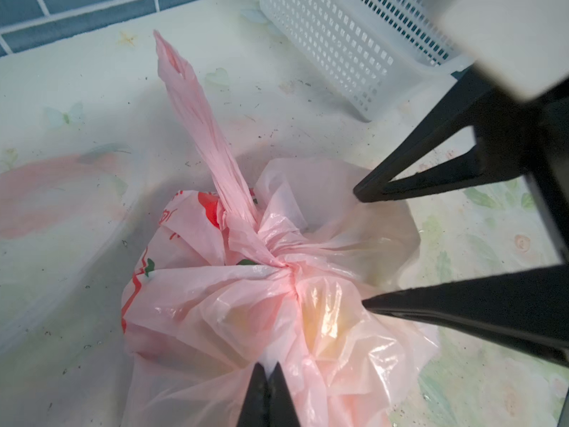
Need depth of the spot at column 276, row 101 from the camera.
Approx. 35.0 centimeters
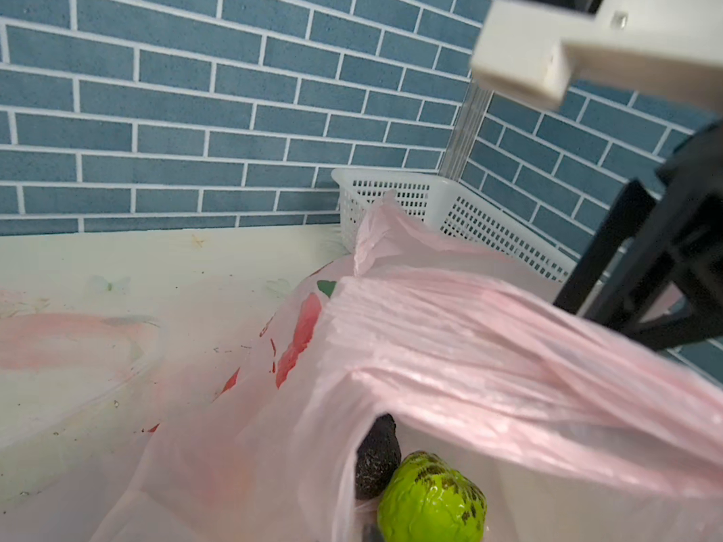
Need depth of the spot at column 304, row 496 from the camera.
Approx. 8.4 centimeters
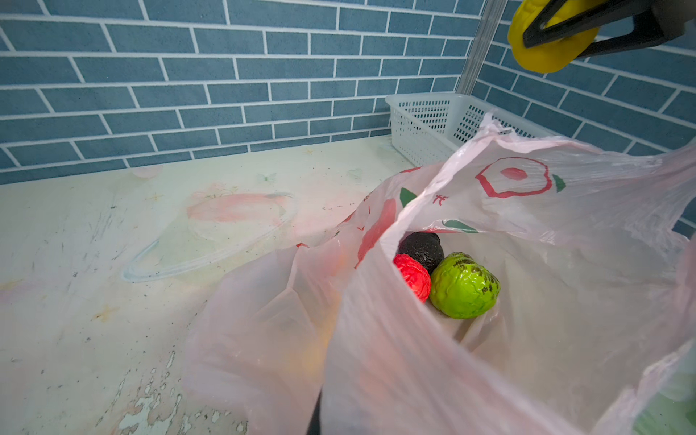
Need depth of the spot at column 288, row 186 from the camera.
Approx. 48.5 centimeters
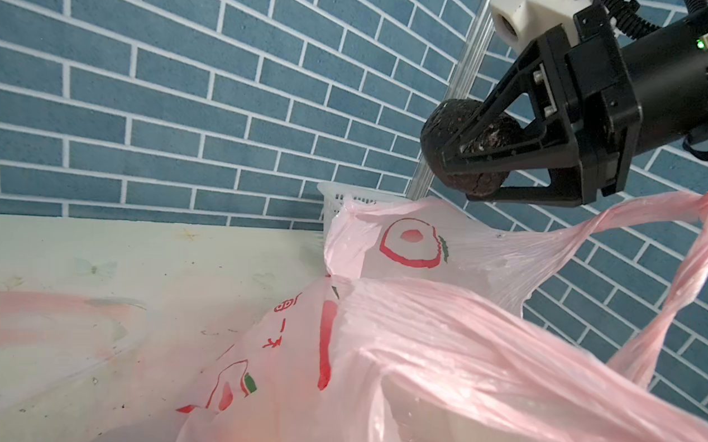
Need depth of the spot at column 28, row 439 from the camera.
Approx. 27.8 centimeters
